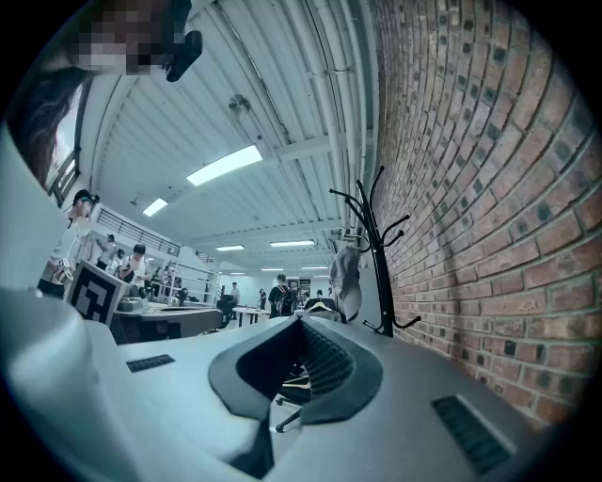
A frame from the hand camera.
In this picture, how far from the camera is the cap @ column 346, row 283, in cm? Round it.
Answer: 50 centimetres
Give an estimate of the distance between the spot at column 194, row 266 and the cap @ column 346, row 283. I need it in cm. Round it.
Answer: 516 centimetres
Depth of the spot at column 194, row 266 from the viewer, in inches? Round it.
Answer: 158 inches
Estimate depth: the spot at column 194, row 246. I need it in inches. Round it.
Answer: 156 inches
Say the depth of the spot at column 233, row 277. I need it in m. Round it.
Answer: 4.10 metres
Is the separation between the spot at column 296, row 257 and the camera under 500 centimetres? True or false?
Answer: true
